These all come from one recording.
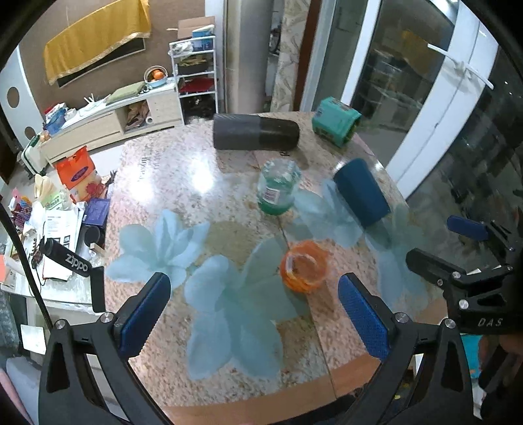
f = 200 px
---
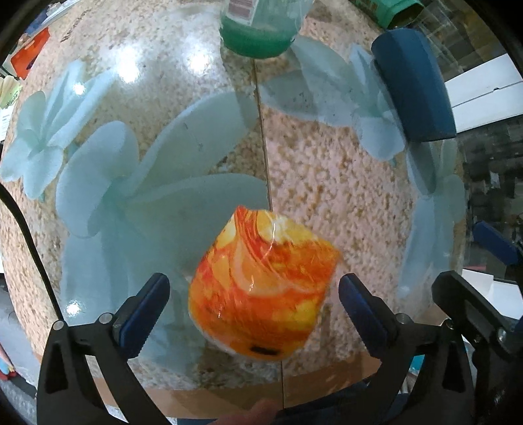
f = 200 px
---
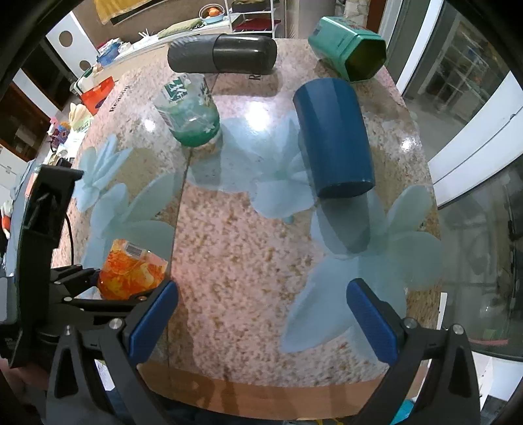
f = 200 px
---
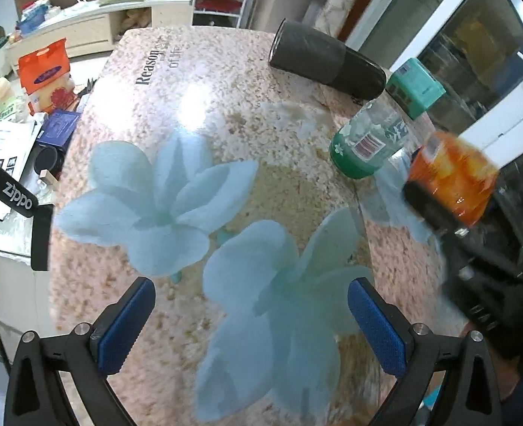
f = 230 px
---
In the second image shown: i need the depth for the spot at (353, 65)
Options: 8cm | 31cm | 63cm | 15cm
15cm
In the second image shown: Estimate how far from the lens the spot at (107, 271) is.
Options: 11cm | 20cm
11cm
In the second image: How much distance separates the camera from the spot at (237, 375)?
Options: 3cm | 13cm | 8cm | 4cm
13cm
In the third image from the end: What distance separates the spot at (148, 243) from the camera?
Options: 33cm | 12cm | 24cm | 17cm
12cm
